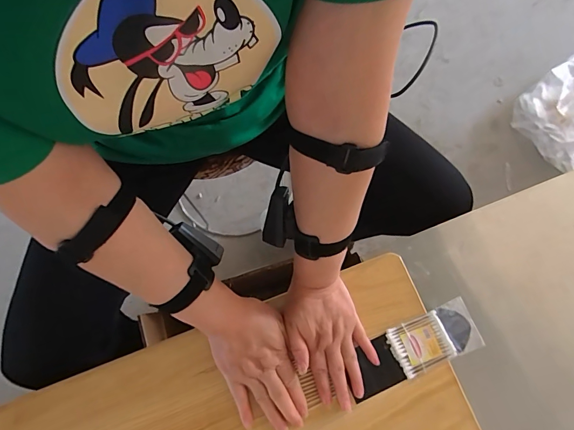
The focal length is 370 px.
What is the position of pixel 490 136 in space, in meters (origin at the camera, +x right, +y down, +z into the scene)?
(0.609, -0.237, 1.118)

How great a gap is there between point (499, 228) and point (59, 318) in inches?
26.03

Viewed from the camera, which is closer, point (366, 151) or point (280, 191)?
point (366, 151)

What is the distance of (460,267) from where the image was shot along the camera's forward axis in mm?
574

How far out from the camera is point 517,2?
1.200 m

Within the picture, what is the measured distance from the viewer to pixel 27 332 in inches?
20.17

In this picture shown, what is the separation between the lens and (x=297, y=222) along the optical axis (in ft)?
1.349

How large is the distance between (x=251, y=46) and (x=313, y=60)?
4.6cm

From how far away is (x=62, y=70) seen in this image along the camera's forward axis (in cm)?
22.6

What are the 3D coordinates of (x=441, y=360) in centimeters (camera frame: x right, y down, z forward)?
(19.7, 18.7, 48.2)

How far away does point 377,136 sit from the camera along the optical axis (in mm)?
316

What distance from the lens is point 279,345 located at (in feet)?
1.505

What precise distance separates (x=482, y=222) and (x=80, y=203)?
0.540 metres

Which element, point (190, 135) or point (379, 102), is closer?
point (379, 102)

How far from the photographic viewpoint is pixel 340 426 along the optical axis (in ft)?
1.519

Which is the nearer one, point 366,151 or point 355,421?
point 366,151

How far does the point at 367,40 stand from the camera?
0.246 meters

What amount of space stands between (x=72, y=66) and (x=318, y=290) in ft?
1.124

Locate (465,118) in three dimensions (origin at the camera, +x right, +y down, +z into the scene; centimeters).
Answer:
(53.5, -29.3, 112.1)

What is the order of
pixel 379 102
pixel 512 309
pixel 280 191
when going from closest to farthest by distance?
pixel 379 102, pixel 280 191, pixel 512 309

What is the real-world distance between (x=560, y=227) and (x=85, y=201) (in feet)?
2.101

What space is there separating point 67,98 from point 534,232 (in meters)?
0.616

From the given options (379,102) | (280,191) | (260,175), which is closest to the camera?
(379,102)
